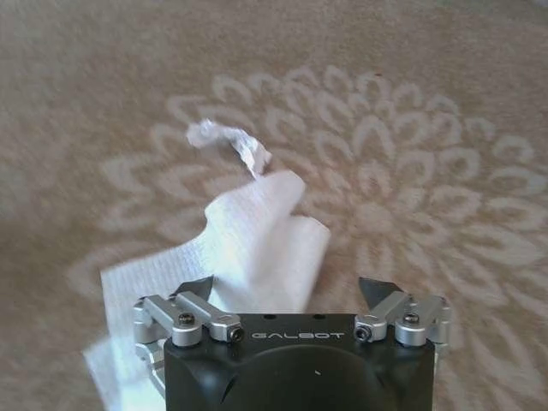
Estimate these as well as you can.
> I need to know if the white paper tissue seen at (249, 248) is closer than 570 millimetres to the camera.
yes
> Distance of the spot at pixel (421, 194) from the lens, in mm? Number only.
301
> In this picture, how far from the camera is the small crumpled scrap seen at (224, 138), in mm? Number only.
302
